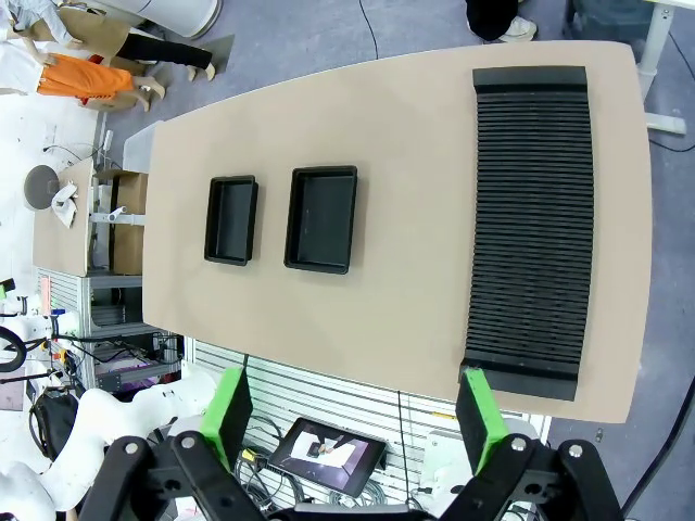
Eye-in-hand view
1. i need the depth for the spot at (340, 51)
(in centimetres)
~169.6 centimetres.
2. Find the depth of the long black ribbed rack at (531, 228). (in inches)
~20.3 inches.
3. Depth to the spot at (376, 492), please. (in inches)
~32.1 inches.
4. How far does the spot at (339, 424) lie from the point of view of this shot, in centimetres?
~87.0 centimetres.
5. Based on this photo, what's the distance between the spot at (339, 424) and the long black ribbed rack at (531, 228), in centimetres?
~62.2 centimetres.
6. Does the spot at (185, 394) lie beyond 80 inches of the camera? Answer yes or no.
No.
